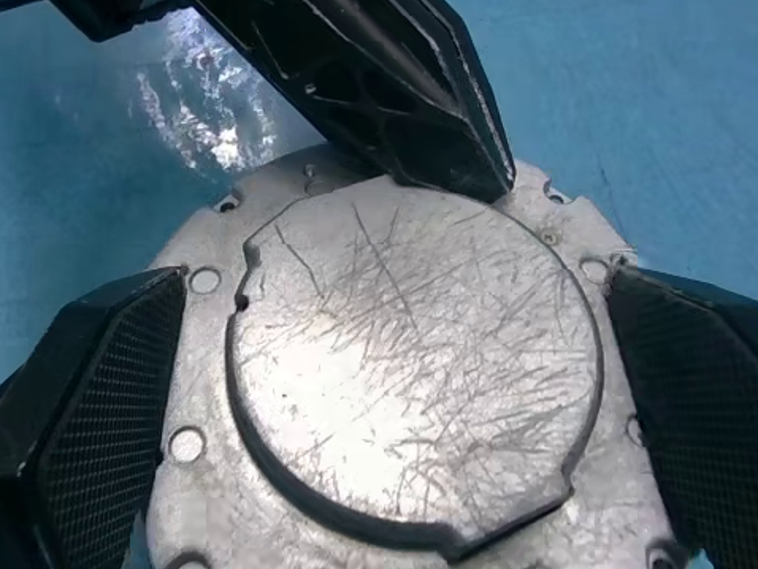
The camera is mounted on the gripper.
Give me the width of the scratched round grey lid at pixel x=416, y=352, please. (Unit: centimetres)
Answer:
5.2cm wide.
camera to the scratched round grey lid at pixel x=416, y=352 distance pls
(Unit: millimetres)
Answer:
Its depth is about 89mm.
